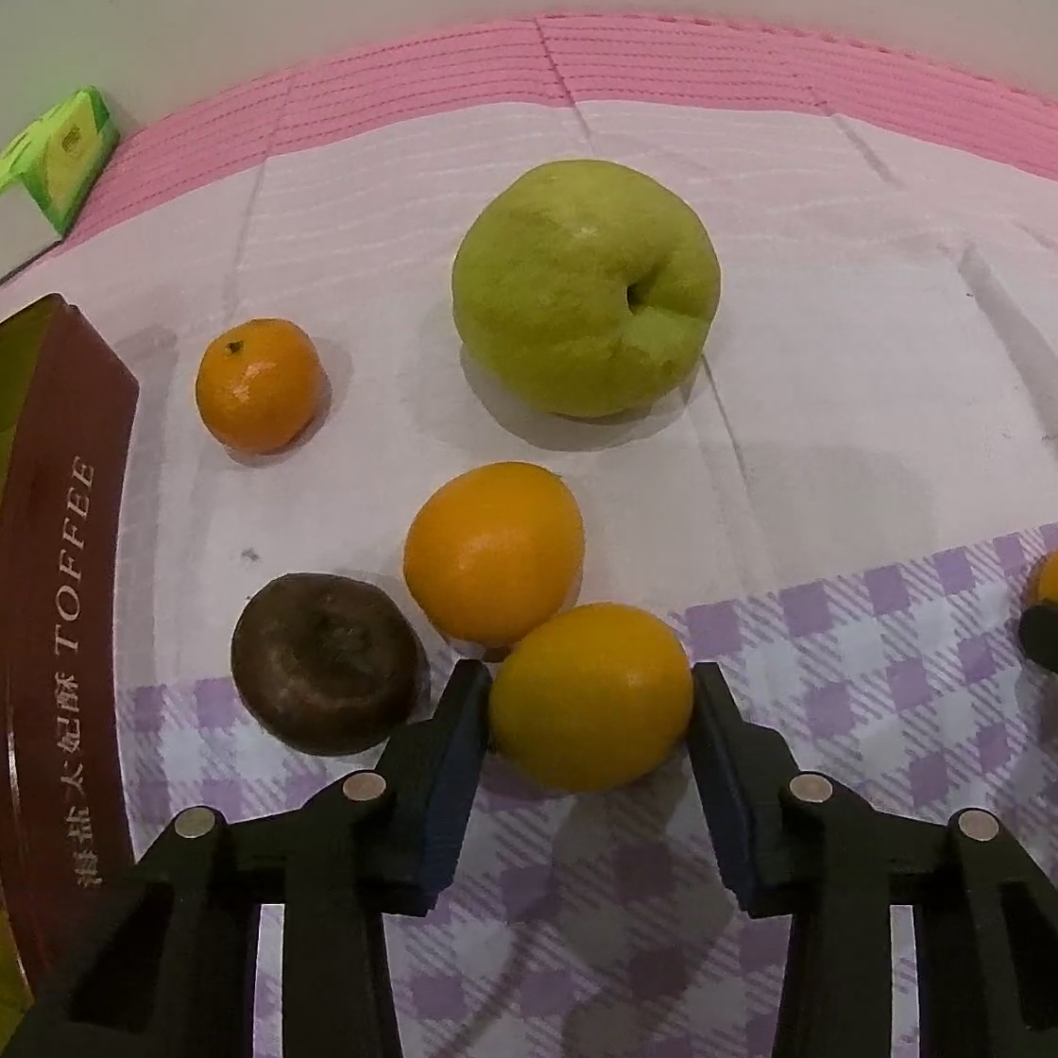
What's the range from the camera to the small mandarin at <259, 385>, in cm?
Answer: Roughly 13.2 cm.
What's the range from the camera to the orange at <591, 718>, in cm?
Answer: Roughly 9.9 cm.
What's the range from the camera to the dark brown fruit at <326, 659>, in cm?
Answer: Roughly 10.6 cm.
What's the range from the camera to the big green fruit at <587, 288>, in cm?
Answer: Roughly 11.3 cm.
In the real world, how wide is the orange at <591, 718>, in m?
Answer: I'd put it at 0.039 m.
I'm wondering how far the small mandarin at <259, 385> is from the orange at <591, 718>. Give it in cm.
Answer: roughly 11.6 cm
